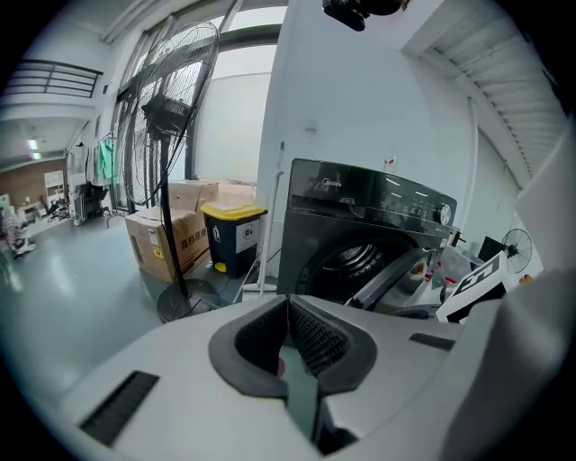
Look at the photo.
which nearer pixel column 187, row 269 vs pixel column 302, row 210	pixel column 302, row 210
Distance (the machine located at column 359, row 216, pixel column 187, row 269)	131.8 cm
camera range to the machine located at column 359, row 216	34.1 cm
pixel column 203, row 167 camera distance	143.9 cm
